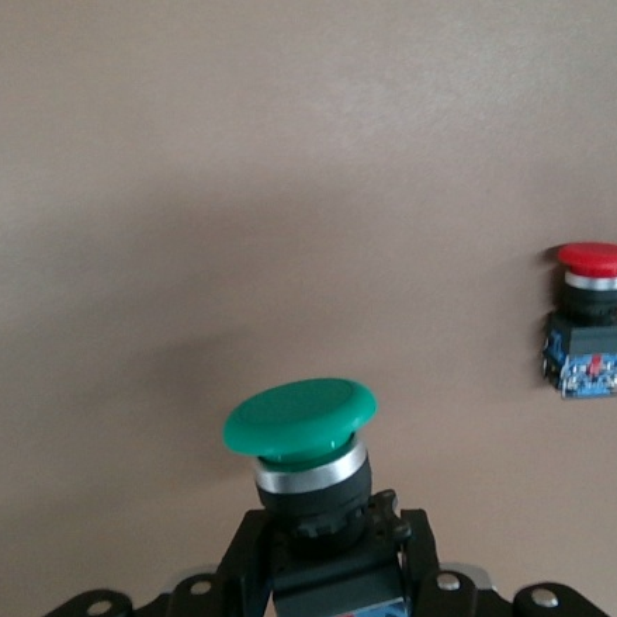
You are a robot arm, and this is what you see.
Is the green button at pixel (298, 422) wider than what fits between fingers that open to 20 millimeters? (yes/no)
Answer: yes
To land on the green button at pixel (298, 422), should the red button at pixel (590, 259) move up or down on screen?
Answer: down
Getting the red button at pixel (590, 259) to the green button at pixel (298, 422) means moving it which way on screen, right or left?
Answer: left
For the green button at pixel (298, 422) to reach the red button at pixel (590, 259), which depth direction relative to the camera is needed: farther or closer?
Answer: farther
